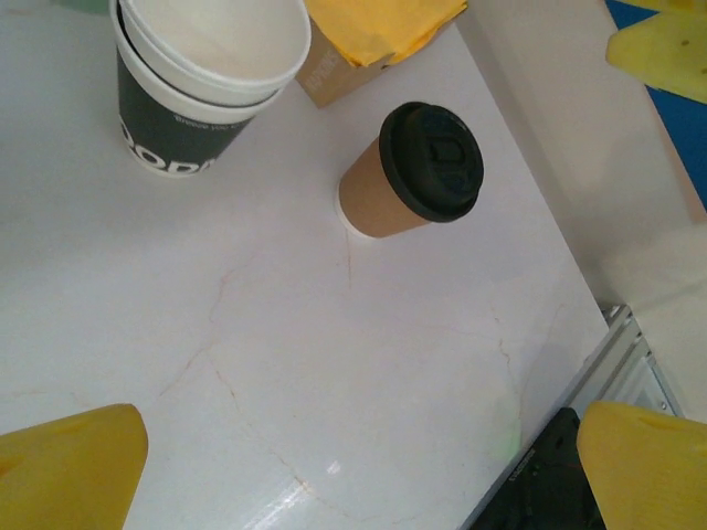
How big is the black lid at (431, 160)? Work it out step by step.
Real size ~ 8.6 cm
Edges: (404, 105), (460, 217)
Size in the image = sqrt((460 - 404)**2 + (217 - 105)**2) = 125 px
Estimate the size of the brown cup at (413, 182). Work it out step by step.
Real size ~ 10.9 cm
Edges: (373, 236), (460, 121)
Size in the image = sqrt((460 - 373)**2 + (236 - 121)**2) = 144 px
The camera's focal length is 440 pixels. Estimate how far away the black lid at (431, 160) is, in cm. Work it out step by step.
Depth = focal length * real size / size in the image = 440 * 8.6 / 125 = 30.3 cm
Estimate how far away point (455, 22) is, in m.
0.598
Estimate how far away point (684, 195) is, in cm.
49.3
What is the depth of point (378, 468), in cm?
32.6
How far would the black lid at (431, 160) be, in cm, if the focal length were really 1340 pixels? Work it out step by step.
Depth = focal length * real size / size in the image = 1340 * 8.6 / 125 = 92.2 cm
